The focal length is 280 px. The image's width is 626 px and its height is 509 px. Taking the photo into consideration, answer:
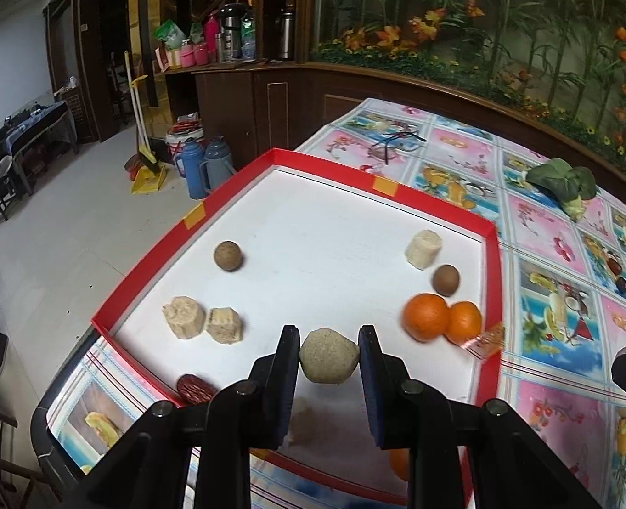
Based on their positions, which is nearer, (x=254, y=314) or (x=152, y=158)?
(x=254, y=314)

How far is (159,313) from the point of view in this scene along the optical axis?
0.186 metres

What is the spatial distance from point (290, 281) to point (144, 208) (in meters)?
1.701

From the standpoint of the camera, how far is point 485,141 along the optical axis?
43.7 centimetres

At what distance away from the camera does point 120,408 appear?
138mm

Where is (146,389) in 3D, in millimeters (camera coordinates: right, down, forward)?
(-113, 89, 150)

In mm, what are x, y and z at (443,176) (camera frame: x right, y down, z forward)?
(182, -112, 360)

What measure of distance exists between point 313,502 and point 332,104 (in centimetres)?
143.2

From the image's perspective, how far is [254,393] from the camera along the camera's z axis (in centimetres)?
7.7

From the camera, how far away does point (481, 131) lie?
1.517ft

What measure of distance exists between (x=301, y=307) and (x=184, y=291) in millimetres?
90

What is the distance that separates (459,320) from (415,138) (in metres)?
0.375

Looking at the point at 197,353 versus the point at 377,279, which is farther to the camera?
the point at 377,279

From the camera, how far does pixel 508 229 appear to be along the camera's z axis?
0.284 m

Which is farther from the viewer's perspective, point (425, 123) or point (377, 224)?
point (425, 123)

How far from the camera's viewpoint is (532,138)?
875mm

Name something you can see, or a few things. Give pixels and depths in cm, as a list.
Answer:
- red-rimmed white tray (492, 243): 23.6 cm
- round tan speckled fruit (329, 361): 11.4 cm

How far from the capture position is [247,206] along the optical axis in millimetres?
272
